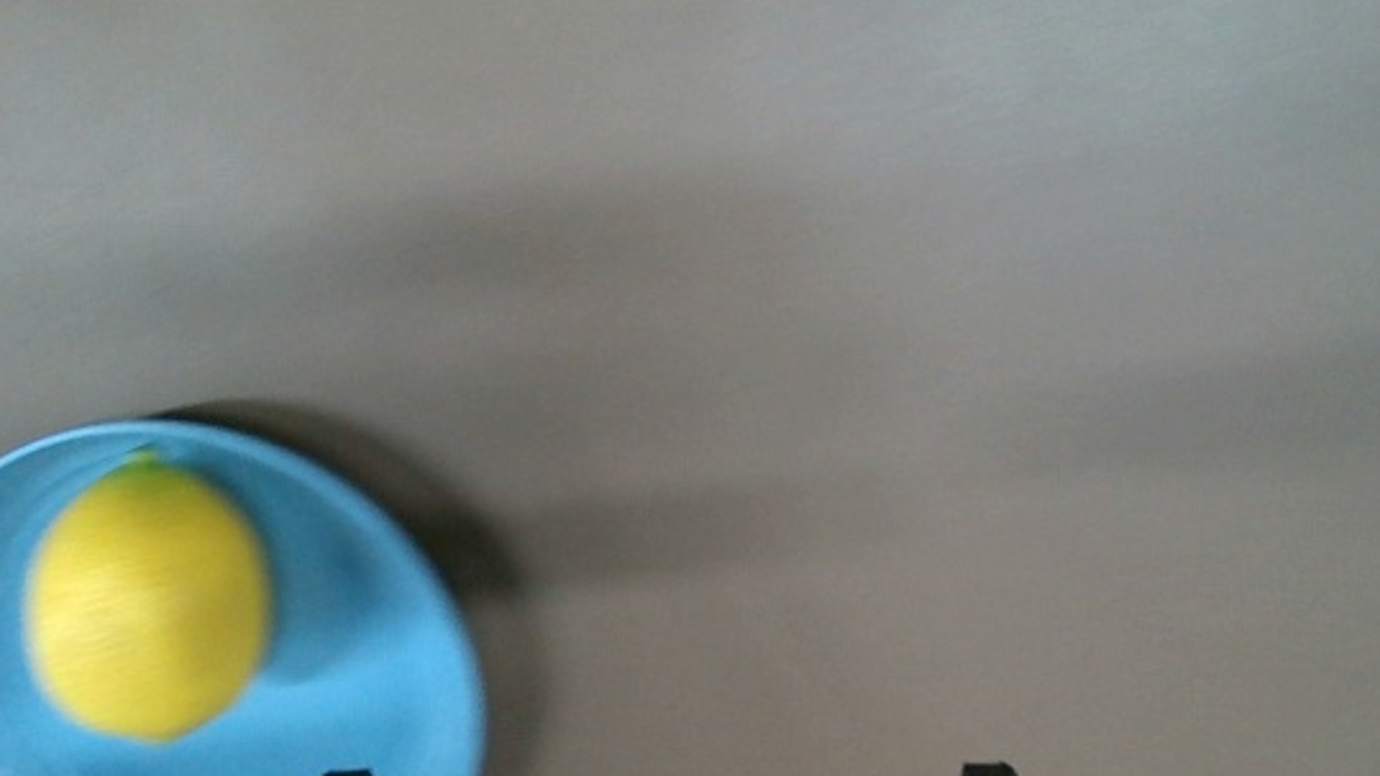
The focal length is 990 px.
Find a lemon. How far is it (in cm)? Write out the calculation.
Pixel: (149, 582)
Edge pixels: (56, 516), (238, 697)
Size in pixels = √((238 - 56)² + (697 - 516)²) = 257 px
Real size ≈ 7.8 cm
Depth = focal length × real size / size in pixels = 990 × 7.8 / 257 = 30.0 cm
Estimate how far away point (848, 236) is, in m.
0.311
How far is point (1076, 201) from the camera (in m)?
0.306
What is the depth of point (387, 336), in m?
0.325
